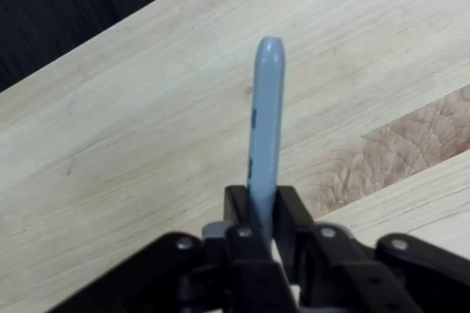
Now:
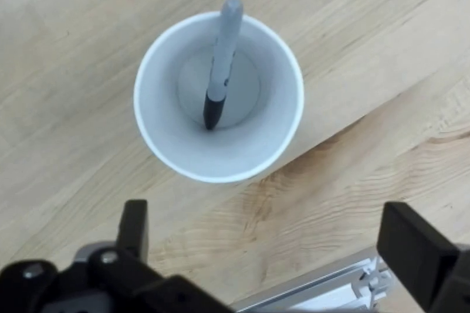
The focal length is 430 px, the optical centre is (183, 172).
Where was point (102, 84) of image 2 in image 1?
[51, 277]
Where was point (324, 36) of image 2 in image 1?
hidden
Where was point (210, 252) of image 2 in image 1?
out of view
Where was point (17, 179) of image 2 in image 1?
out of view
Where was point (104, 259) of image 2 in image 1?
on the gripper
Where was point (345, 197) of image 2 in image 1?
out of view
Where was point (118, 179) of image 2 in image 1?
out of view
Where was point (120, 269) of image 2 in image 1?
on the gripper
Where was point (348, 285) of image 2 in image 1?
out of view
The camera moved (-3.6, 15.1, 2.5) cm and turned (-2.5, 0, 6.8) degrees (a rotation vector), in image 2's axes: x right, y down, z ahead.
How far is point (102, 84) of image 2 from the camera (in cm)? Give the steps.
Match in image 1: (51, 277)
Lens distortion: small
Corrected for the turn = (51, 277) rotated by (2.5, 0, -6.8) degrees = (64, 272)
Parallax in y = 272 - 84 = 188 px
Pixels from centre = 272 - 172 = 100 px
Depth = (focal length * move down - pixels from centre * move ahead) / parallax = (430 * 15.1 - 100 * 2.5) / 188 = (6493 - 250) / 188 = 6243 / 188 = 33.2 cm
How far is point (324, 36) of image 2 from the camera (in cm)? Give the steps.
Match in image 1: hidden, so can't triangulate
Depth by eye: about 31.1 cm
